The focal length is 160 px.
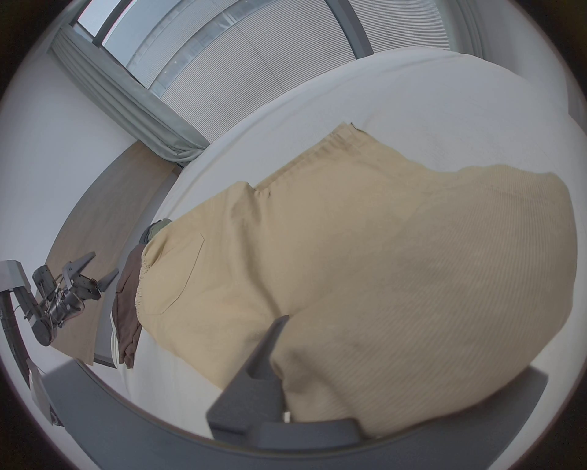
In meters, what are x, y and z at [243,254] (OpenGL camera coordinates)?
(-0.043, -0.016, -0.133)

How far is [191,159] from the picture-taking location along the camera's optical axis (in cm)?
102.5

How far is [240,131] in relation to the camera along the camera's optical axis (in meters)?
0.61

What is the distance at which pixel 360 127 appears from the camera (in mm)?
183

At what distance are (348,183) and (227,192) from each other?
0.14m

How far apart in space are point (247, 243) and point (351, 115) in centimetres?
25.6

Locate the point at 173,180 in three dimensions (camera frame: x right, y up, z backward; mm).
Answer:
(-928, 430, -1017)

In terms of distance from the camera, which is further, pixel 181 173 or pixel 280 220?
pixel 181 173

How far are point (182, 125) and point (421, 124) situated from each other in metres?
1.38

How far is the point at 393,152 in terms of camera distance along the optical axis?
0.12m

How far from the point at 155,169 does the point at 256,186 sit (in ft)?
4.10

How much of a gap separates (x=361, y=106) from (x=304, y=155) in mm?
171

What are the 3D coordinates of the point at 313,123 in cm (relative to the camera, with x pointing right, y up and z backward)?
(3.9, 21.1, -26.1)

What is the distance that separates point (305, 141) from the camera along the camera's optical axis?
234 mm

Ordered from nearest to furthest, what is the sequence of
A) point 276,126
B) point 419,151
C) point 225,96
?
point 419,151 < point 276,126 < point 225,96

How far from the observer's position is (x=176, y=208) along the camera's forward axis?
0.50 metres

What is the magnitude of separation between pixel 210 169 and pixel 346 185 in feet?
1.70

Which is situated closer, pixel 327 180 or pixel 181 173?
pixel 327 180

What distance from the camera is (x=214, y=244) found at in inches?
6.50

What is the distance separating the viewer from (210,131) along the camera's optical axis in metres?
1.01

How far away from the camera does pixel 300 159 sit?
7.00 inches

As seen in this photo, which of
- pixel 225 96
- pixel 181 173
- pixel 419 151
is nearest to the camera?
pixel 419 151

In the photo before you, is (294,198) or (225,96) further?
(225,96)
